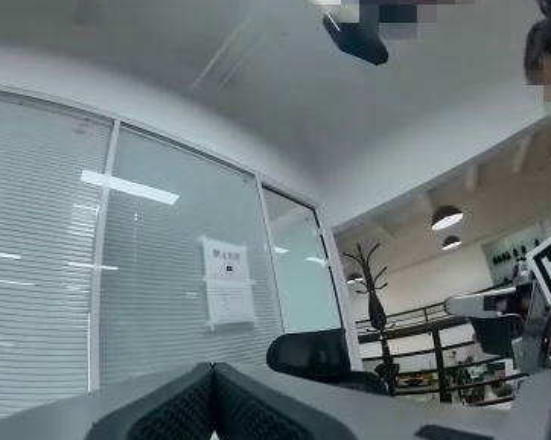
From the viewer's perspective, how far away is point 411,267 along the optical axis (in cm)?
625.3

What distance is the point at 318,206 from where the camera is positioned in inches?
99.86

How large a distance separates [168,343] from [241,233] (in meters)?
0.80

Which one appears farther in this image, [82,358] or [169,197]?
[169,197]

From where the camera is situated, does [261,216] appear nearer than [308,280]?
Yes

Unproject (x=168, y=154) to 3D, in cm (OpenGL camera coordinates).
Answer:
(-61.5, 40.7, -125.4)

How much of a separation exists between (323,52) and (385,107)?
0.87 meters

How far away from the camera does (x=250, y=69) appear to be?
86.73 inches

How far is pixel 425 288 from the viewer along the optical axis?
19.164 feet

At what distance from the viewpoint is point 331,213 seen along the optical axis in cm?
255.9

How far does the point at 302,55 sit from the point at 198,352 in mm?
2710

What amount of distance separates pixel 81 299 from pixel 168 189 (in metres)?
0.71

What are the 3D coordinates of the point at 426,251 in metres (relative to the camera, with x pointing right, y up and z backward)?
(4.058, -0.731, -5.891)

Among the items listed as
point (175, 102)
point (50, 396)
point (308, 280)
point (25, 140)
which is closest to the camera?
point (50, 396)

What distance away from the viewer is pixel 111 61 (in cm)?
122.3

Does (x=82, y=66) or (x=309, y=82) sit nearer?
(x=82, y=66)

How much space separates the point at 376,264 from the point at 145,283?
22.302 ft

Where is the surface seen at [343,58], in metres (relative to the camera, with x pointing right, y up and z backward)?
(0.784, 1.709, -2.307)

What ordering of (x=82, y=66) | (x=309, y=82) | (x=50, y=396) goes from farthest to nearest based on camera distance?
1. (x=309, y=82)
2. (x=82, y=66)
3. (x=50, y=396)

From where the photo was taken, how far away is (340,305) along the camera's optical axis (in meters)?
2.09

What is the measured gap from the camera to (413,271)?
20.266 ft

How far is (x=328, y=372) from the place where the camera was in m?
0.69

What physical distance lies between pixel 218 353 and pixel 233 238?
2.185ft
